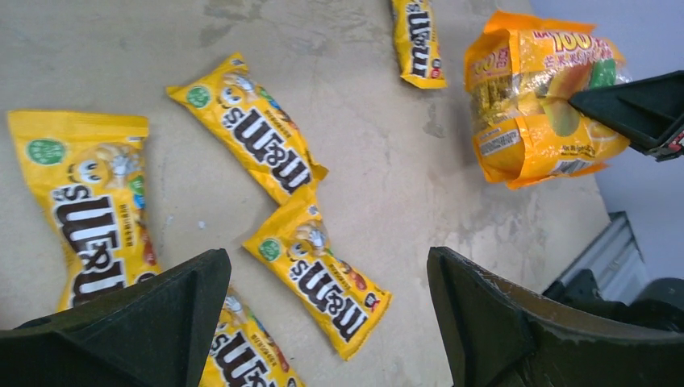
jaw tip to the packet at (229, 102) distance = 6 inches
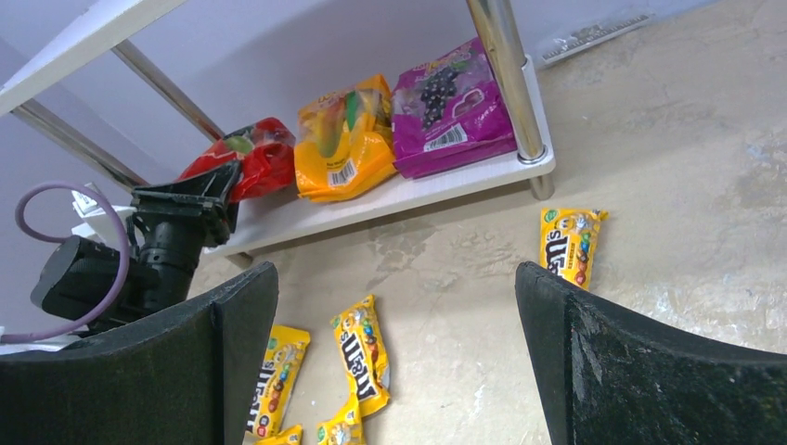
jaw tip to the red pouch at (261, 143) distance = 17 inches
